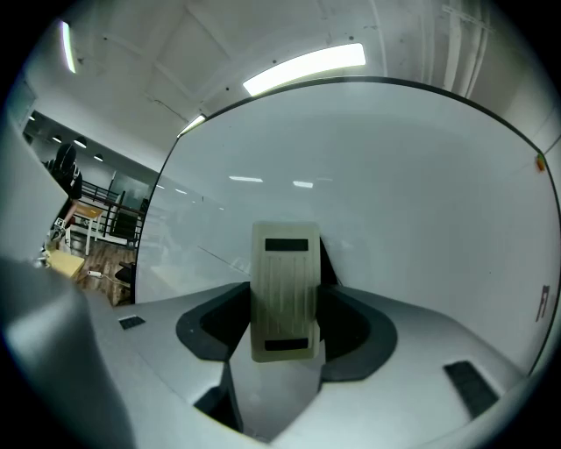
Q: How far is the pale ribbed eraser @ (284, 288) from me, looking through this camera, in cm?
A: Around 9.0 cm
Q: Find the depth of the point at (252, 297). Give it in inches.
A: Around 3.4 in
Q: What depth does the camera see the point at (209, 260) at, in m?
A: Around 0.176 m
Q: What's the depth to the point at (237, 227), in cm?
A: Around 16.7 cm
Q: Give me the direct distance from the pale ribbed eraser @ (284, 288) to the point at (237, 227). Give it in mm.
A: Around 105 mm
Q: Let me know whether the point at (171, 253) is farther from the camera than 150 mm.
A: Yes
